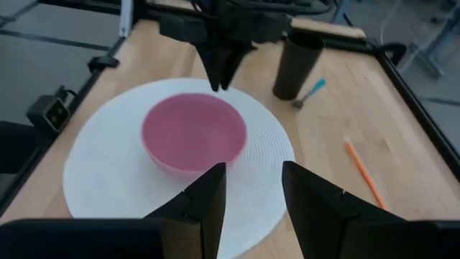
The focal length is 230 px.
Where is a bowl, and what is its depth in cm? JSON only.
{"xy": [194, 133], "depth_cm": 38.7}
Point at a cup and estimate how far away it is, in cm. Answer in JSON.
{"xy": [298, 66], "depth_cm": 44.5}
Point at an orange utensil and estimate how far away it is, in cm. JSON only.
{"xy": [365, 182], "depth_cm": 39.9}
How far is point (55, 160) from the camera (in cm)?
34.8
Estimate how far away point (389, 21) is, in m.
3.189
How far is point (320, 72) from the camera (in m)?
0.611
